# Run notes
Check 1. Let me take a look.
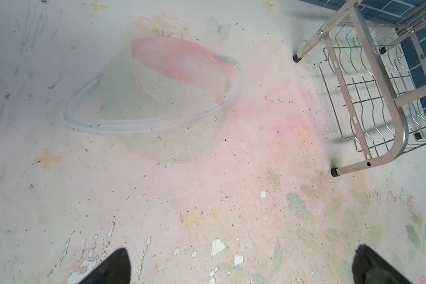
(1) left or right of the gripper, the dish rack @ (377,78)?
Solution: right
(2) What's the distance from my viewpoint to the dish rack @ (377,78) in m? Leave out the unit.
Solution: 0.317
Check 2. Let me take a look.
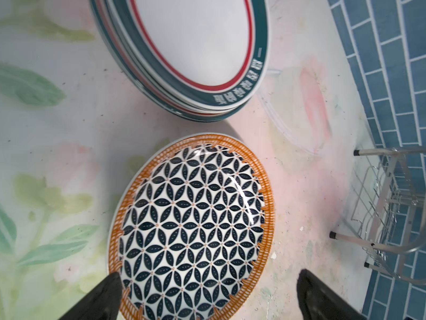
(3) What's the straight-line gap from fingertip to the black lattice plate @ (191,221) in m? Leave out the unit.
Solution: 0.119
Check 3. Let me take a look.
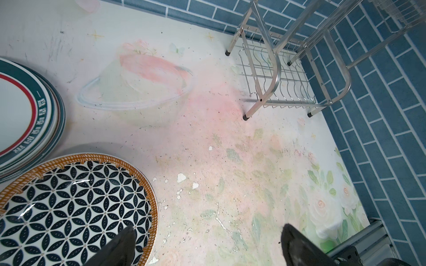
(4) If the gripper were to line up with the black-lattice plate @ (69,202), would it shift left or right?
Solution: left
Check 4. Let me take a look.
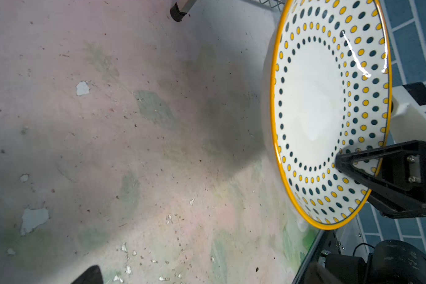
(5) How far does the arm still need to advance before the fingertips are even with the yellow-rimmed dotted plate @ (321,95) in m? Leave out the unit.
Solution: 0.157
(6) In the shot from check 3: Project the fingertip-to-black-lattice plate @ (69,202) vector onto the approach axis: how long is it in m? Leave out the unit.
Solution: 0.103
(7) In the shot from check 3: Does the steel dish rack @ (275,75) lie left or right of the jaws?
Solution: right
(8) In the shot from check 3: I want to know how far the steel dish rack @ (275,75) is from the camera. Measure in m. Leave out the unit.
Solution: 0.319
